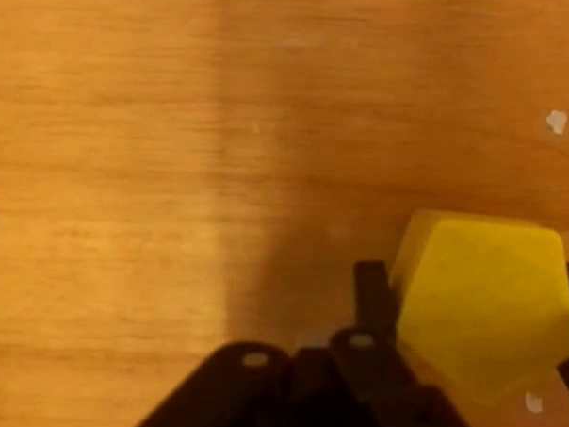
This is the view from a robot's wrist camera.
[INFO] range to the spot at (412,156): 7.1 inches
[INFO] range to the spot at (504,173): 7.0 inches
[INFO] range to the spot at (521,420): 7.0 inches
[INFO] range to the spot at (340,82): 7.2 inches
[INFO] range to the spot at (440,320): 5.5 inches
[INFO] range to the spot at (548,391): 7.0 inches
